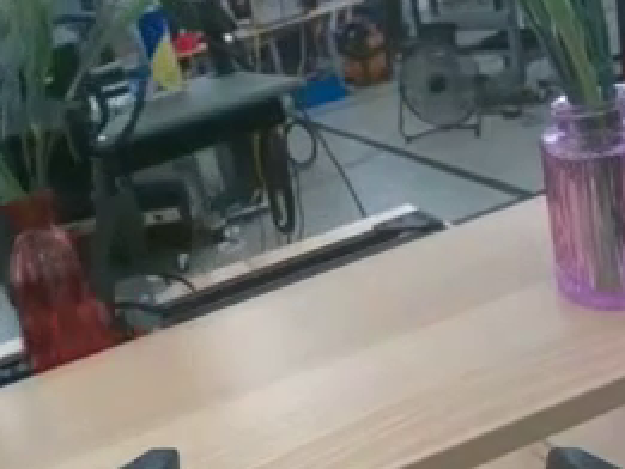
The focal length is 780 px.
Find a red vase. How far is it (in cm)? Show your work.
Location: (65, 319)
Opposite edges: (12, 291), (82, 268)
Apparent span = sqrt((82 - 12)^2 + (291 - 268)^2) = 74 px
Actual span ≈ 4.8 cm
Distance = focal length * actual span / apparent span = 780 * 4.8 / 74 = 50.6 cm
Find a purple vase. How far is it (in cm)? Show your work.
Location: (599, 137)
Opposite edges: (597, 110), (609, 308)
Apparent span = sqrt((609 - 597)^2 + (308 - 110)^2) = 198 px
Actual span ≈ 7.9 cm
Distance = focal length * actual span / apparent span = 780 * 7.9 / 198 = 31.1 cm
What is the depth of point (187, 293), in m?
0.898
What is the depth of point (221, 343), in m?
0.393
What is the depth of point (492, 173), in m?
3.727
